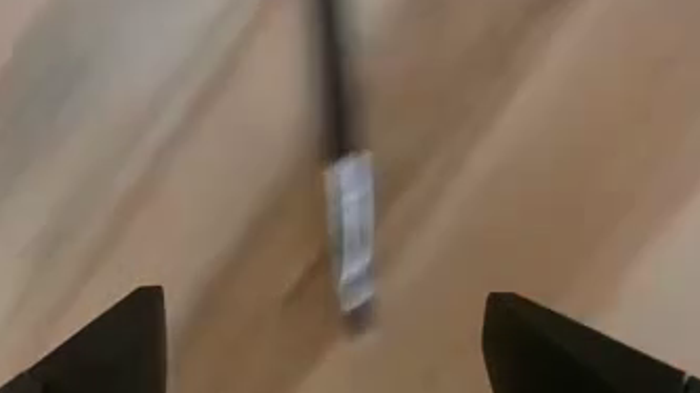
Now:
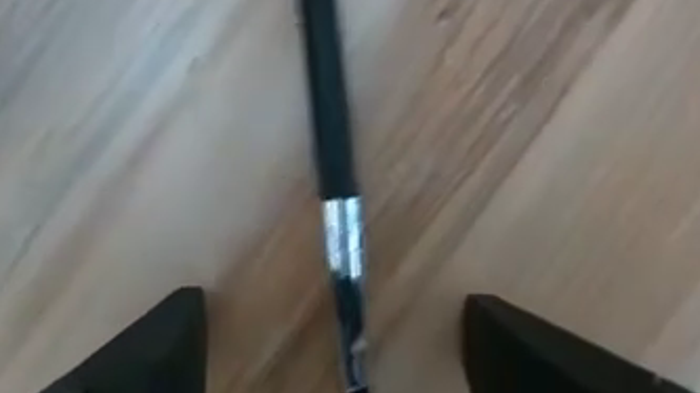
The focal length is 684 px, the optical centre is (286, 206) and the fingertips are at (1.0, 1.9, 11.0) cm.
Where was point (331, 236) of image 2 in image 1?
[329, 197]
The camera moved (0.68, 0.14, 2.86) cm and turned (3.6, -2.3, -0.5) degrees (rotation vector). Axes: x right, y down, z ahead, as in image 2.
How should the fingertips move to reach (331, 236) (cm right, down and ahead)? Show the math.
Match in image 1: (329, 197)
Lens distortion: small
With the camera's turn undone = (329, 197) rotated by (-3.6, 2.3, 0.5) degrees = (357, 241)
Shift in x = 357 − 331 = 26 px
Pixels from centre = 357 − 286 = 71 px
Depth = (focal length × move right − pixels from centre × move ahead) ÷ shift = (684 × 0.68 − 71 × 2.86) ÷ 26 = (465.12 − 203.06) ÷ 26 = 262.06 ÷ 26 = 10.1 cm
Right of the camera = (x − centre x) × depth ÷ focal length = (331 − 286) × 10.1 ÷ 684 = 0.7 cm
Down from the camera = (y − centre y) × depth ÷ focal length = (236 − 206) × 10.1 ÷ 684 = 0.4 cm
From the fingertips = (right, down, depth) − fingertips = (0.7, 0.4, 10.1) − (1.0, 1.9, 11.0) = (-0.3, -1.5, -0.9) cm
If I closed now, would that point be between the fingertips? maybe
